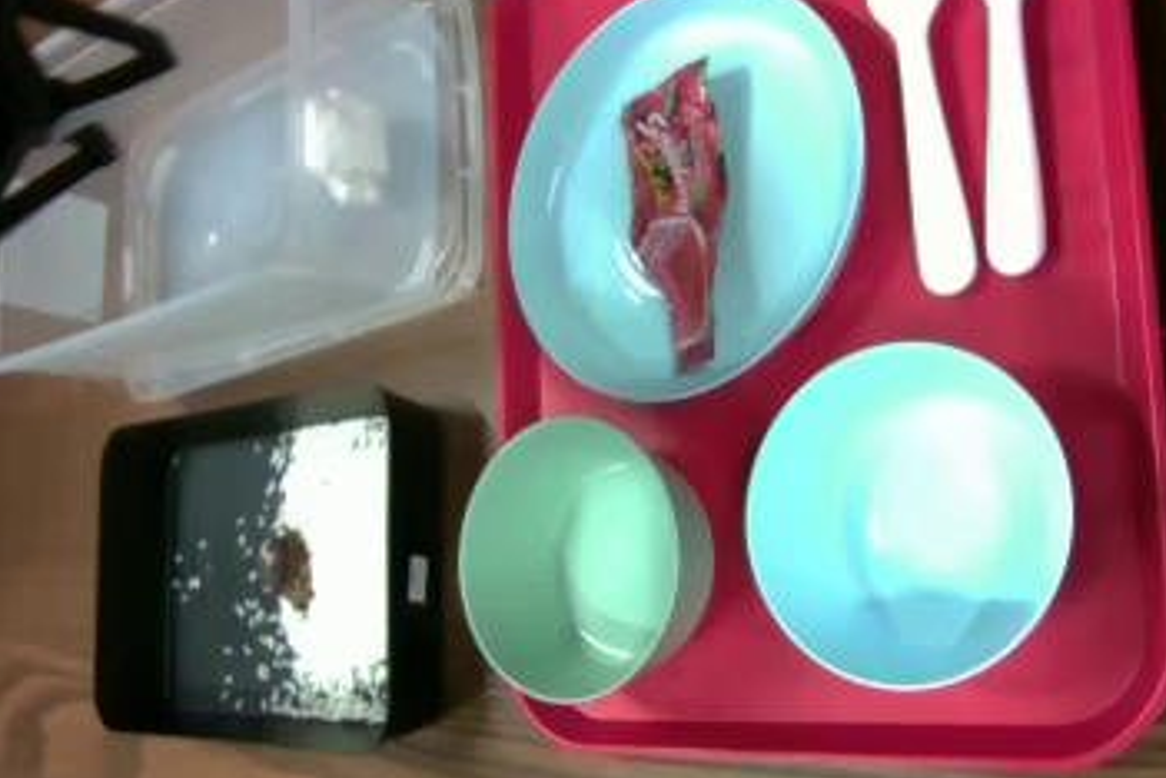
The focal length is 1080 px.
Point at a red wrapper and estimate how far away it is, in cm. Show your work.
Location: (669, 118)
Opposite edges: (670, 76), (690, 372)
Span in pixels = sqrt((690 - 670)^2 + (372 - 76)^2) = 297 px
Real span ≈ 13.4 cm
Depth = focal length * real span / span in pixels = 1080 * 13.4 / 297 = 48.7 cm
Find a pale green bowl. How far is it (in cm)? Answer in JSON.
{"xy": [589, 530], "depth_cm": 49.7}
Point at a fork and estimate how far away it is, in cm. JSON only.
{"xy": [1011, 187], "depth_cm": 39.5}
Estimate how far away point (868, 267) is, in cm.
43.3
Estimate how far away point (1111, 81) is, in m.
0.380
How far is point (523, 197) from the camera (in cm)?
51.1
